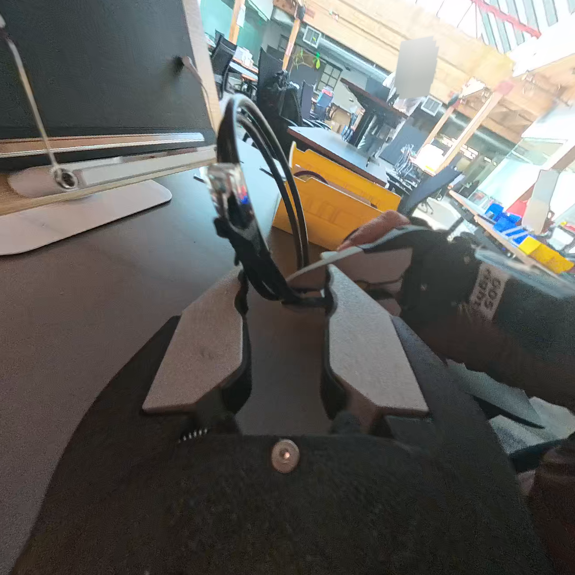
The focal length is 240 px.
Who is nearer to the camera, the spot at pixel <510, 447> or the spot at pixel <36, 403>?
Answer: The spot at pixel <36, 403> sits closer.
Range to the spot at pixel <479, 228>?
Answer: Approximately 96.6 inches.
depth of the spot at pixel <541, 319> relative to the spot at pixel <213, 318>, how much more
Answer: My estimate is 2.0 inches.
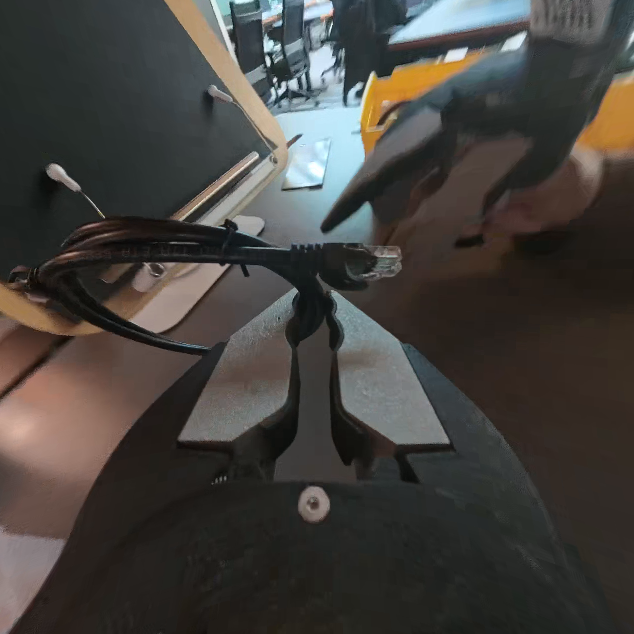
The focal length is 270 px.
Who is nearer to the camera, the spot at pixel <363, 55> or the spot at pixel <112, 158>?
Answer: The spot at pixel <112, 158> sits closer.
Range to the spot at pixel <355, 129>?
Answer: Approximately 22.6 inches.
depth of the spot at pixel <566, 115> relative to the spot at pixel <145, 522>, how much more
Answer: My estimate is 3.5 inches.
